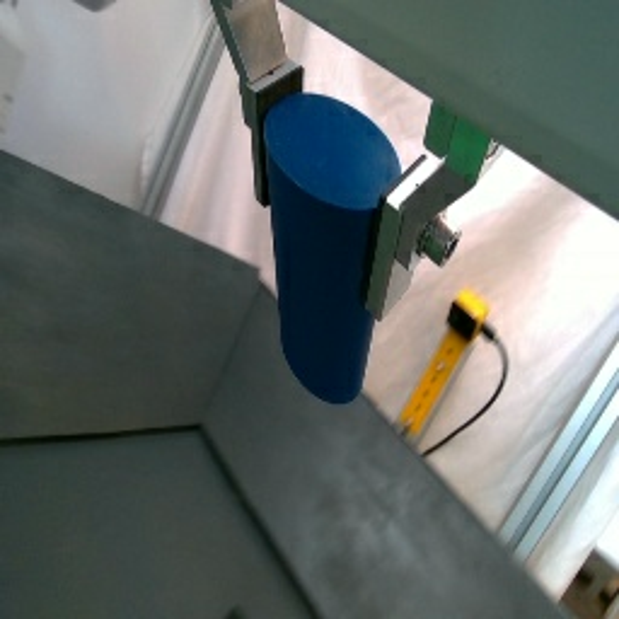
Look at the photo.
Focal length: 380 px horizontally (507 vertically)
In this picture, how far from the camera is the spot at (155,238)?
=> Depth: 497 mm.
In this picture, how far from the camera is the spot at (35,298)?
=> Depth: 368 mm.
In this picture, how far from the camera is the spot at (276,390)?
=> Depth: 558 mm.
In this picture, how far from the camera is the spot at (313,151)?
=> Depth: 121 mm.
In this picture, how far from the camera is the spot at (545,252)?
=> Depth: 543 mm.
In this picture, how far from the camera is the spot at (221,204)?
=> Depth: 888 mm.
